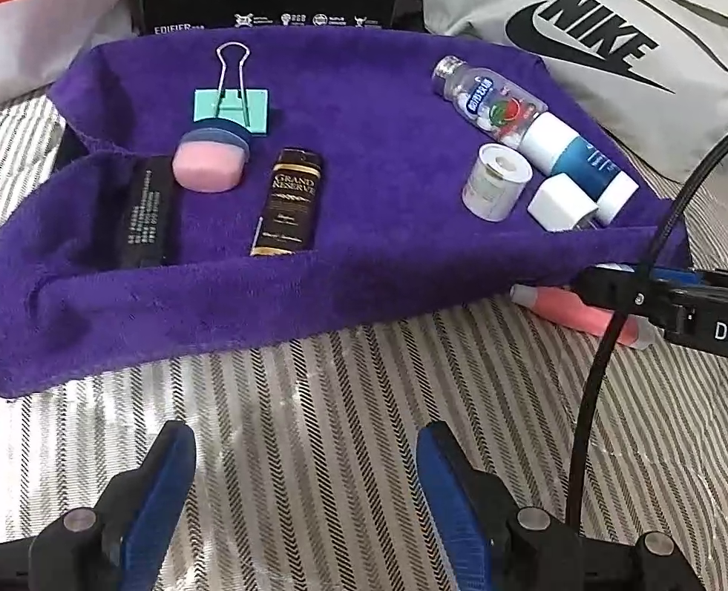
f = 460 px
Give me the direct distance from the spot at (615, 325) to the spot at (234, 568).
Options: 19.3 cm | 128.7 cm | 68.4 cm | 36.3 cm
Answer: 19.3 cm
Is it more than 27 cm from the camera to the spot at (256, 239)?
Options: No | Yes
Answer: No
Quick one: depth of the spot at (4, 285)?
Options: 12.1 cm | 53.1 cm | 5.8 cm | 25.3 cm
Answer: 12.1 cm
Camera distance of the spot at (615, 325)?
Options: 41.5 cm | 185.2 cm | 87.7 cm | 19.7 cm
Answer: 19.7 cm
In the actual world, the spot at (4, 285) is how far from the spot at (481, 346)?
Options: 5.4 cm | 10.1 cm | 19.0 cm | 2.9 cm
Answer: 19.0 cm
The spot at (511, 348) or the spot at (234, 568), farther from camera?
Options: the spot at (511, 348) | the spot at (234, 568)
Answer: the spot at (511, 348)
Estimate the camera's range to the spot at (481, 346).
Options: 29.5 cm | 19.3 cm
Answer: 19.3 cm
